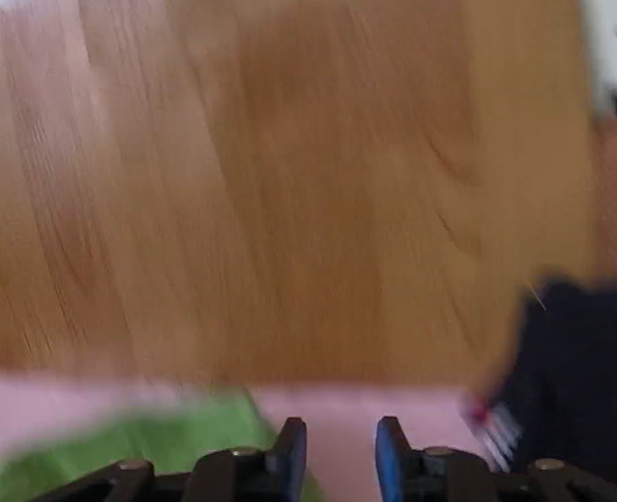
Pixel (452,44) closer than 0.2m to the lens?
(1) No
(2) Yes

1

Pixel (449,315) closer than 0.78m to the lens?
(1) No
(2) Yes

2

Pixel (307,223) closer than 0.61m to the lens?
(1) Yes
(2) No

1

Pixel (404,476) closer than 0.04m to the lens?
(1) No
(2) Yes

1

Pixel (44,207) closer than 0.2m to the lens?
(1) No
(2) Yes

1

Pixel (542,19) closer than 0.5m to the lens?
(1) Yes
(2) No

1

